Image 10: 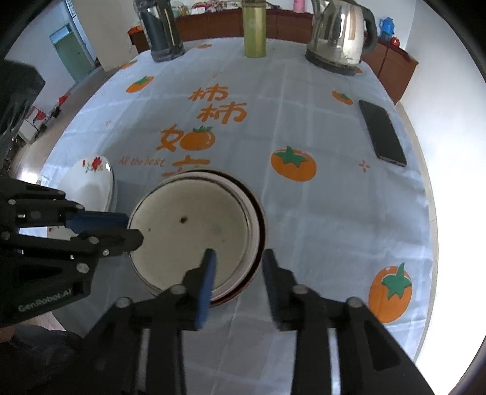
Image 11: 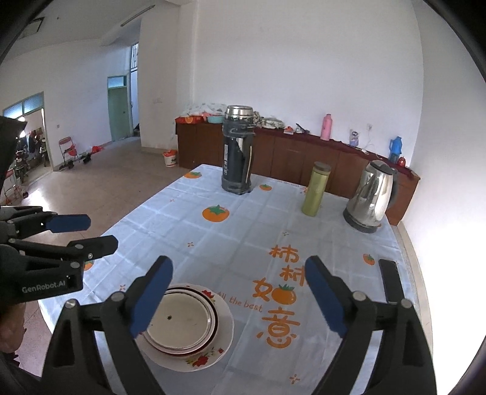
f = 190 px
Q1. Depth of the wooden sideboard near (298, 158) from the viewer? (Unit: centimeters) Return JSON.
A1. {"estimate_cm": 220.1}

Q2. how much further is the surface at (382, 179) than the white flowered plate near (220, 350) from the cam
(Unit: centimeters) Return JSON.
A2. {"estimate_cm": 24.2}

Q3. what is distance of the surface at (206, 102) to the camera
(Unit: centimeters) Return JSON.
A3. {"estimate_cm": 274.1}

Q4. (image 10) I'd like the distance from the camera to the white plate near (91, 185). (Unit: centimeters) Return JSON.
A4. {"estimate_cm": 23.9}

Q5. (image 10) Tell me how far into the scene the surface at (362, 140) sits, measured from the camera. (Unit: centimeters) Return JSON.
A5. {"estimate_cm": 25.1}

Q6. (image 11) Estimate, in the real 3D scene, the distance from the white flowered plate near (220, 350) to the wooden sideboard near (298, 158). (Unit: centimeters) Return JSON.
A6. {"estimate_cm": 228.3}

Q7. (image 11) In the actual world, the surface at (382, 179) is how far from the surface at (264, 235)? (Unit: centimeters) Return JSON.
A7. {"estimate_cm": 44.8}

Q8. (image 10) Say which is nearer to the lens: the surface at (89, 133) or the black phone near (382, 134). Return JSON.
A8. {"estimate": "black phone near (382, 134)"}

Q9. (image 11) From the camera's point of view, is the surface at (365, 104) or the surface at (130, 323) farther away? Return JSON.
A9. {"estimate": "surface at (365, 104)"}

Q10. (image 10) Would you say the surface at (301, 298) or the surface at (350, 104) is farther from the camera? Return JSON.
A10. {"estimate": "surface at (350, 104)"}

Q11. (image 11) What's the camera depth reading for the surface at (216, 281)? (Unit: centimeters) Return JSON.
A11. {"estimate_cm": 39.9}

